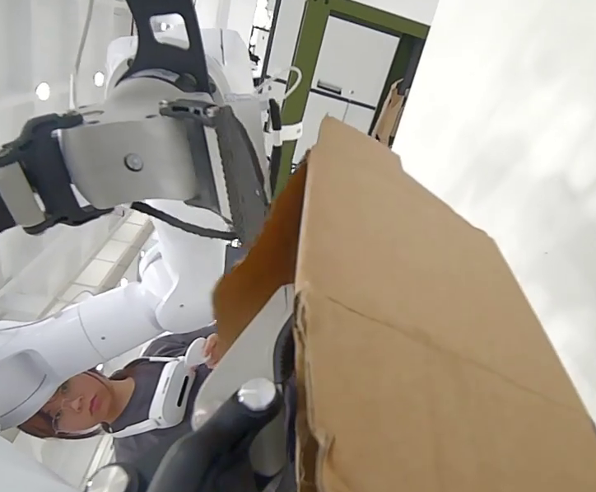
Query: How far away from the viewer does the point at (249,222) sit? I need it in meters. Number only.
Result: 0.179
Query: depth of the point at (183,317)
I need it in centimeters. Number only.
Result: 49.3
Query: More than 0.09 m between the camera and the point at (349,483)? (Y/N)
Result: N.
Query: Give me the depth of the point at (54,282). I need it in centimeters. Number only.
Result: 567.8
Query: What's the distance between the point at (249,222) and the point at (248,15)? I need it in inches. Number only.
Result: 265.1
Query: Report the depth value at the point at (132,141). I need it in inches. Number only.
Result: 7.0
